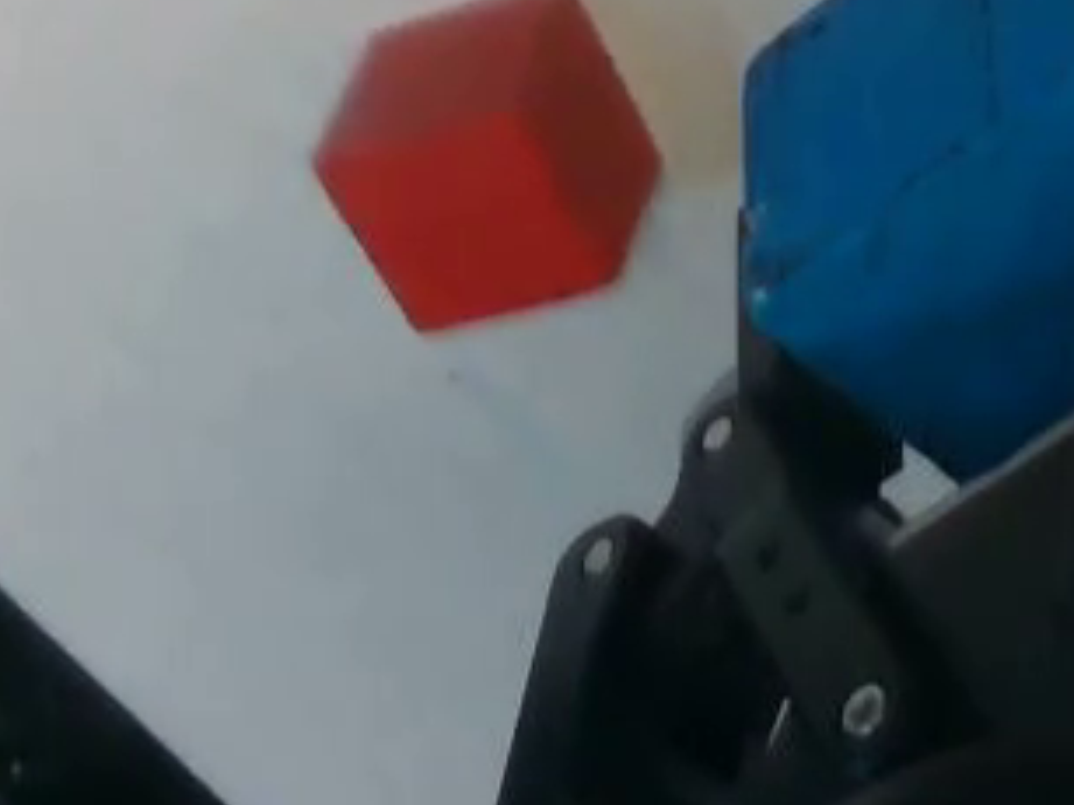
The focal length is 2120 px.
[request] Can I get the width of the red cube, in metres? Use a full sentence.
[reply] A grasp on the red cube requires a jaw opening of about 0.067 metres.
